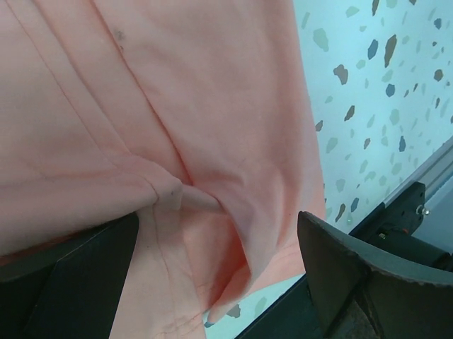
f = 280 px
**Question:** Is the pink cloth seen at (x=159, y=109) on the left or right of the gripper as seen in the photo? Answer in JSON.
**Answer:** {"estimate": "left"}

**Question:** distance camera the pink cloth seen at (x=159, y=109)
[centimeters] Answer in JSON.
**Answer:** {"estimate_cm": 14.0}

